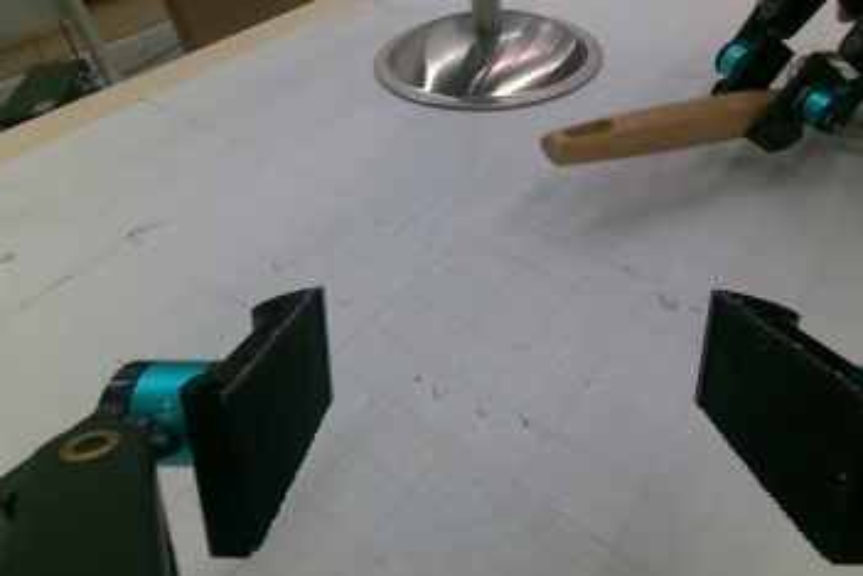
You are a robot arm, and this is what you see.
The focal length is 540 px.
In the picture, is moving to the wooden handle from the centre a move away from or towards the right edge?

Towards.

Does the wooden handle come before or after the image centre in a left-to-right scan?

After.

